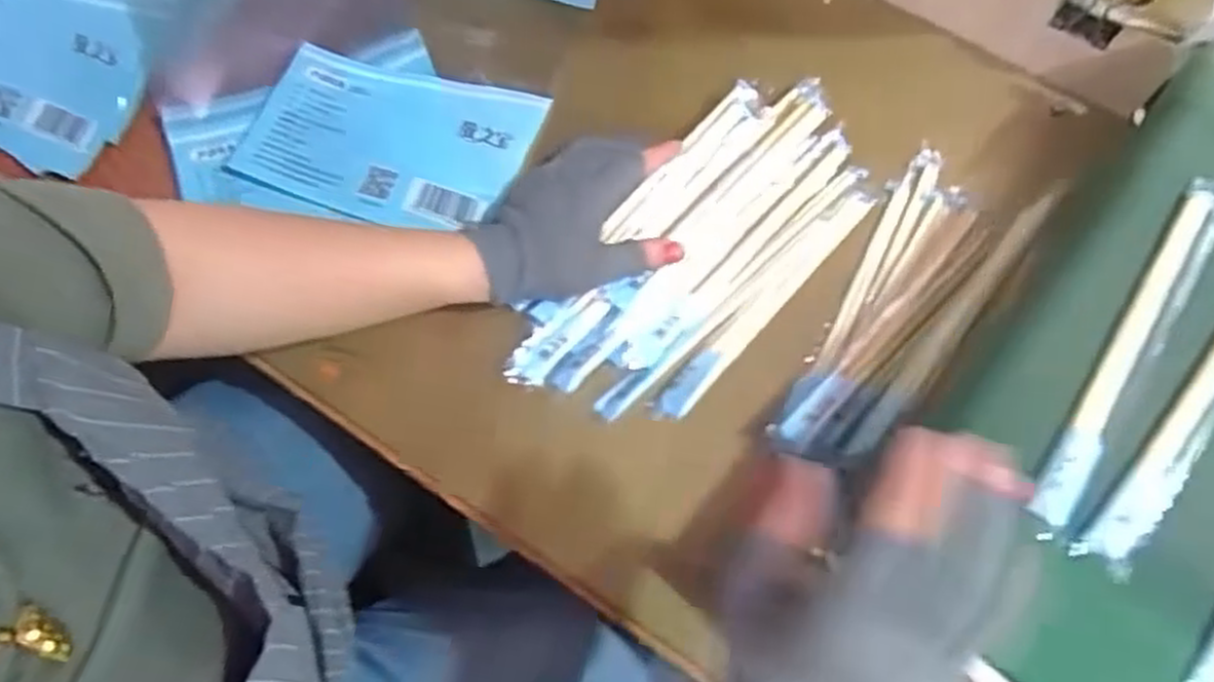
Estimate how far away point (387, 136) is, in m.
0.585
